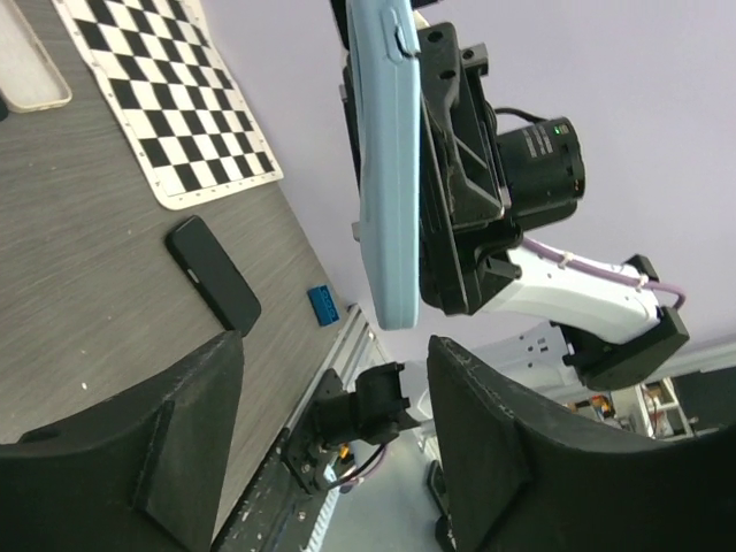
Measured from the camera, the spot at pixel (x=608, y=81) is 29in away.
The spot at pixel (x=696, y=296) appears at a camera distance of 32in.
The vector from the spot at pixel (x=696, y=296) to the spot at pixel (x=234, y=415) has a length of 35in.
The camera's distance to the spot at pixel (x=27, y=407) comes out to 14in.
